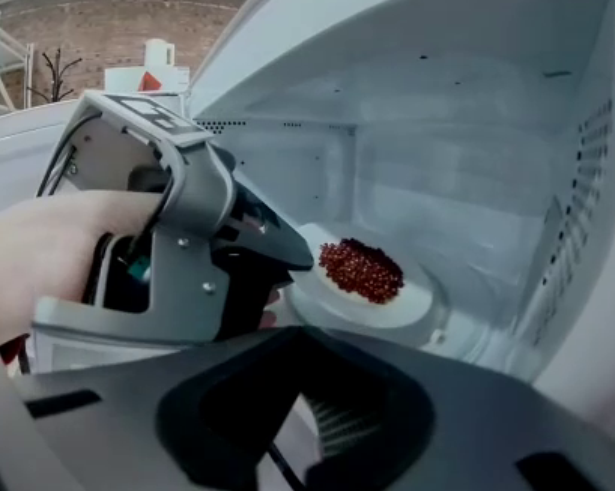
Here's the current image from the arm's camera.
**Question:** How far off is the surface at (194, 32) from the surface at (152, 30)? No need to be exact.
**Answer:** They're about 13 inches apart.

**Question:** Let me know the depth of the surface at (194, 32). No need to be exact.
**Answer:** It's 47 inches away.

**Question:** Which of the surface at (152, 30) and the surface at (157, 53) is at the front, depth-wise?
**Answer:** That would be the surface at (157, 53).

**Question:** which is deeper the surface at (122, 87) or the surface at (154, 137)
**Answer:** The surface at (122, 87) is the farther one.

